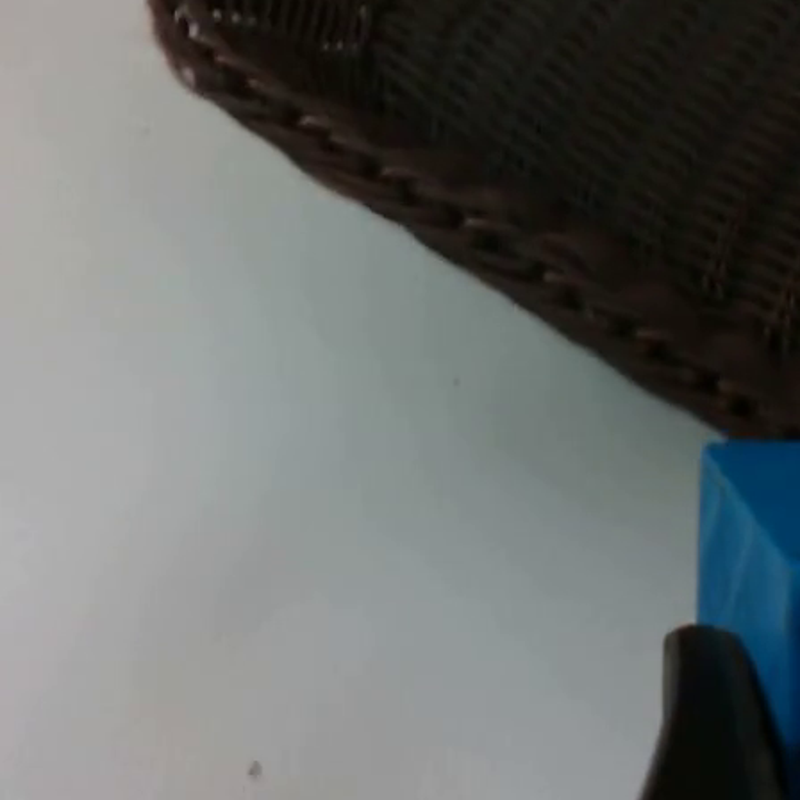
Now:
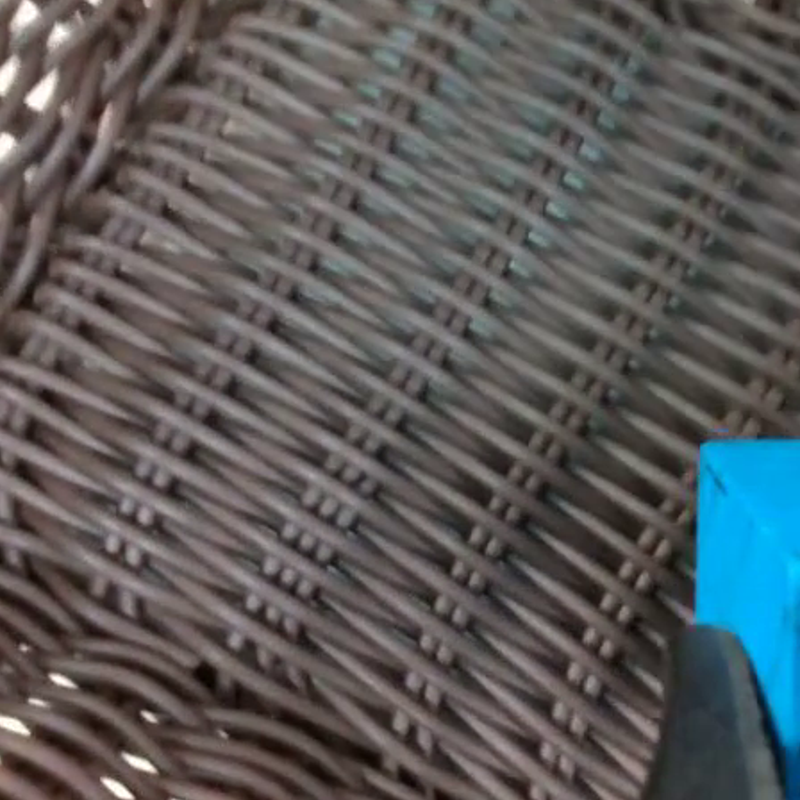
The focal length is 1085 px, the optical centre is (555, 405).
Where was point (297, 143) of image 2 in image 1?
out of view
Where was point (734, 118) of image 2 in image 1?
out of view
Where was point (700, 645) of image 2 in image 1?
on the gripper
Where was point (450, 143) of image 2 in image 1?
out of view
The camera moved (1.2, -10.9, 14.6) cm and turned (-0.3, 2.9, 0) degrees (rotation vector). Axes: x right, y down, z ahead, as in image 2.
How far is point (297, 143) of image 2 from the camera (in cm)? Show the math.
In image 1: out of view, so can't triangulate
Depth ≈ 17.3 cm
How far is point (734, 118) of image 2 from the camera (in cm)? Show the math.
In image 1: out of view, so can't triangulate
Depth ≈ 17.4 cm
